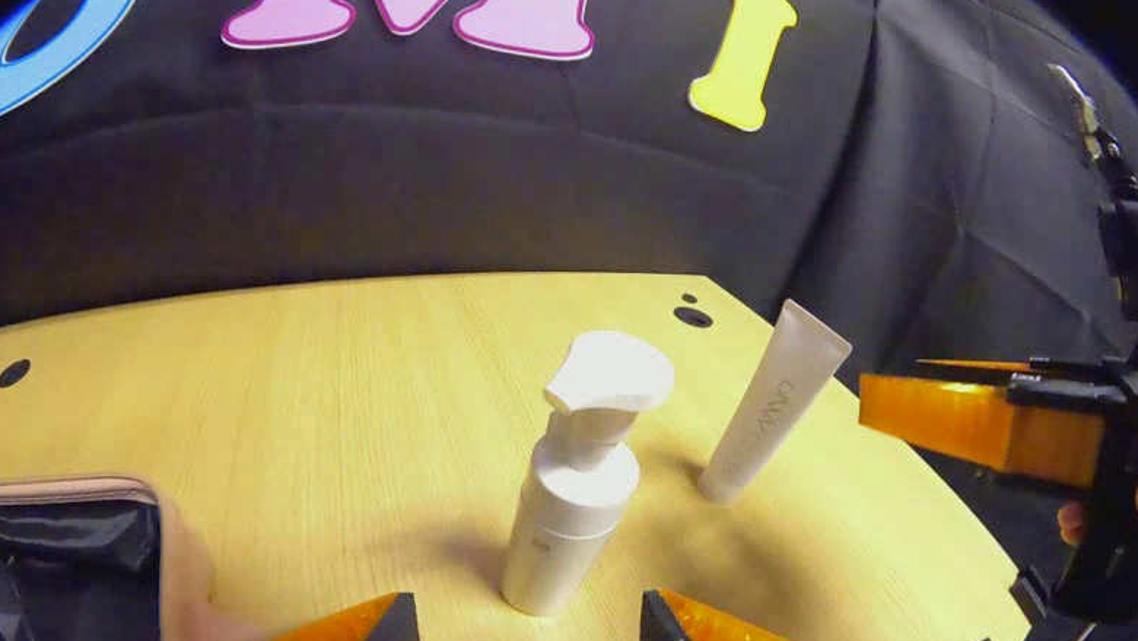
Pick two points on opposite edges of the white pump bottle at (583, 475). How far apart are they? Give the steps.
Actual span ≈ 4.2 cm
Edges: (533, 458), (632, 493)
Span in pixels = √((632 - 533)² + (493 - 458)²) = 105 px
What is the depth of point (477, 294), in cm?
54.2
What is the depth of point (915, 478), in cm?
43.9
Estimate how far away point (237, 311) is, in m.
0.424
